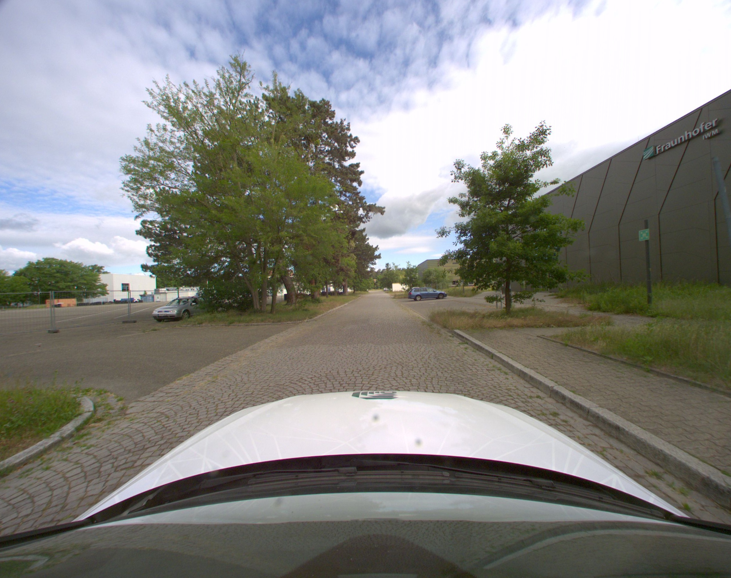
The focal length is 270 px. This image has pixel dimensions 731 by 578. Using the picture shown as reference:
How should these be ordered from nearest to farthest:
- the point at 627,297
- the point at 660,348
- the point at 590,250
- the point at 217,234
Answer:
1. the point at 660,348
2. the point at 627,297
3. the point at 217,234
4. the point at 590,250

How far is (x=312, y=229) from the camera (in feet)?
40.8

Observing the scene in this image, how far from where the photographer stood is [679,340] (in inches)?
171

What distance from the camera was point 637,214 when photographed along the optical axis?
1809cm

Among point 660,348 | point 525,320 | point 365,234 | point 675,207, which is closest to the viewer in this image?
point 660,348

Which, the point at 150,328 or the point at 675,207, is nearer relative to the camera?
the point at 150,328

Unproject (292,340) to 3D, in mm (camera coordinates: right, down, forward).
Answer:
(-2471, 1653, 8605)

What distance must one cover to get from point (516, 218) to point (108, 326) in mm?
21344

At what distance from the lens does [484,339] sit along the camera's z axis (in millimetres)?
6868

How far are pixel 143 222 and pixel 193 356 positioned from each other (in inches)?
575

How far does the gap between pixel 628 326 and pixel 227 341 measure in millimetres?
10587

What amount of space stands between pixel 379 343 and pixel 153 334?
34.4 ft

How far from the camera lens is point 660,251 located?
1672cm

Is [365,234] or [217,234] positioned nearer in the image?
[217,234]

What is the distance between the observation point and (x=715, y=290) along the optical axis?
11602mm

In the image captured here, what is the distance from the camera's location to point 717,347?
3.82 meters

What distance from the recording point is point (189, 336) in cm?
1032

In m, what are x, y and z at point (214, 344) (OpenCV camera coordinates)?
(-4.81, 1.75, 8.44)

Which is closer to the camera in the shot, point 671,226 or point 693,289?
point 693,289

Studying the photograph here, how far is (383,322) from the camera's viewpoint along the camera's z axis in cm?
1211

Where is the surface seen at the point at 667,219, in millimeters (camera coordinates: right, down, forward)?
(17664, -3997, 16280)

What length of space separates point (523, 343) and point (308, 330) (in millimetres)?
7506

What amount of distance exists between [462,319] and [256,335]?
24.1ft
